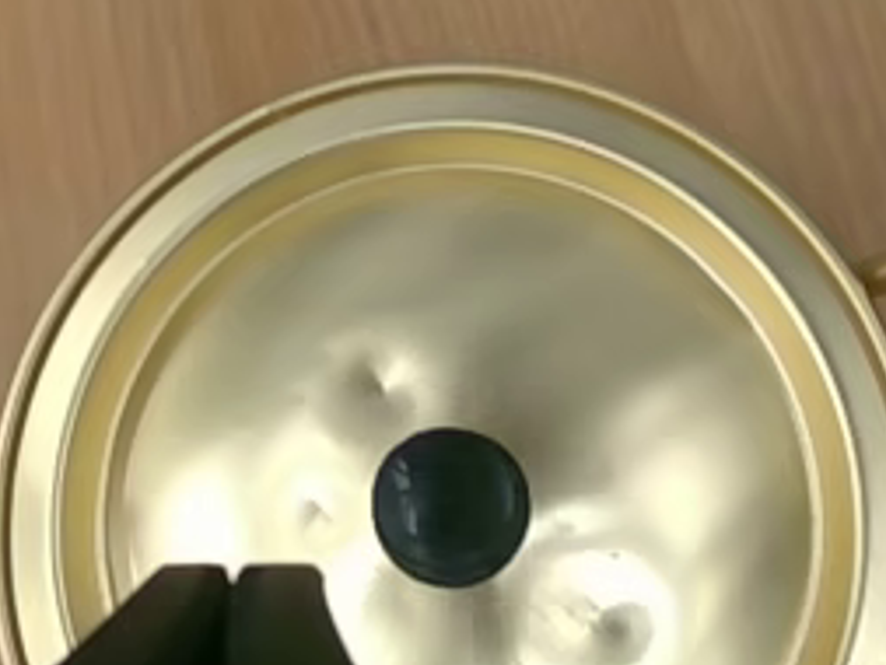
> What's the minimum gripper opening that fits around the black knob? A rough figure will do. Answer in a sentence.
The black knob is roughly 27 mm across.
> What's the depth of the black knob in this frame? A rough figure will do. Answer in a sentence.
The camera sees the black knob at a depth of 224 mm.
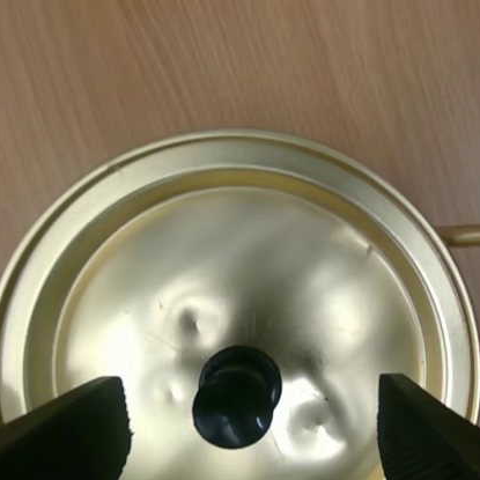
> What's the depth of the black knob in this frame? A rough figure will do. Answer in a sentence.
The camera sees the black knob at a depth of 130 mm.
